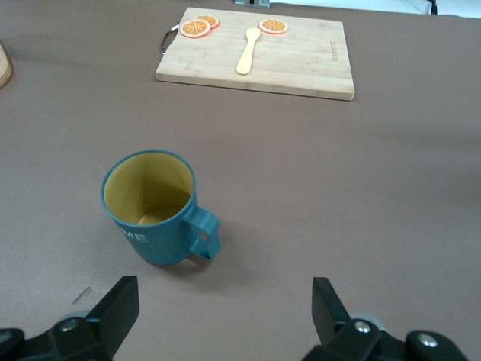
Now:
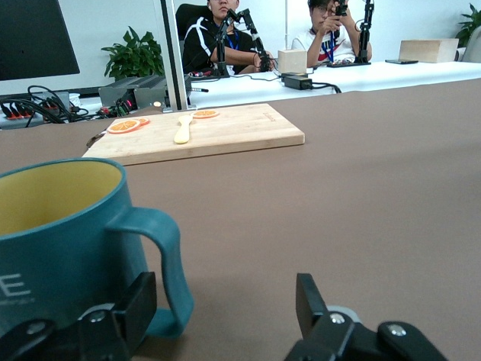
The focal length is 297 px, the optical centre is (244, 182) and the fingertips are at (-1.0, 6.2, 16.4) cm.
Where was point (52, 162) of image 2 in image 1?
[148, 151]
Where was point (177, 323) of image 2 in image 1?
[208, 256]
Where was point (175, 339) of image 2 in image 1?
[206, 260]
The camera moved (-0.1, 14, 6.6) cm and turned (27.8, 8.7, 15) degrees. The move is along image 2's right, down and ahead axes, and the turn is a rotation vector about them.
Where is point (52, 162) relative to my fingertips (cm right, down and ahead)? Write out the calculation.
In image 1: (148, 151)
Lens distortion: small
Without the rotation = (148, 151) rotated by (-27.8, -8.7, -15) degrees = (98, 341)
Disparity in y = 341 − 162 = 179 px
Pixels from centre = 341 − 182 = 159 px
Depth = (focal length × move down − pixels from centre × move ahead) ÷ disparity = (297 × 14 − 159 × 6.6) ÷ 179 = (4158 − 1049.4) ÷ 179 = 3108.6 ÷ 179 = 17.4 cm
Right of the camera = (x − centre x) × depth ÷ focal length = (52 − 244) × 17.4 ÷ 297 = -11.2 cm
Down from the camera = (y − centre y) × depth ÷ focal length = (162 − 182) × 17.4 ÷ 297 = -1.2 cm
From the fingertips = (right, down, depth) − fingertips = (-11.2, -1.2, 17.4) − (-1.0, 6.2, 16.4) = (-10.2, -7.4, 1.0) cm
Between the fingers? no
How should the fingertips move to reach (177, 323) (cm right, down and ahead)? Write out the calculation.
In image 1: (208, 256)
Lens distortion: small
Without the rotation = (208, 256) rotated by (-27.8, -8.7, -15) degrees = (193, 470)
Disparity in y = 470 − 323 = 147 px
Pixels from centre = 470 − 182 = 288 px
Depth = (focal length × move down − pixels from centre × move ahead) ÷ disparity = (297 × 14 − 288 × 6.6) ÷ 147 = (4158 − 1900.8) ÷ 147 = 2257.2 ÷ 147 = 15.4 cm
Right of the camera = (x − centre x) × depth ÷ focal length = (177 − 244) × 15.4 ÷ 297 = -3.5 cm
Down from the camera = (y − centre y) × depth ÷ focal length = (323 − 182) × 15.4 ÷ 297 = 7.3 cm
From the fingertips = (right, down, depth) − fingertips = (-3.5, 7.3, 15.4) − (-1.0, 6.2, 16.4) = (-2.5, 1.1, -1.0) cm
Between the fingers? maybe
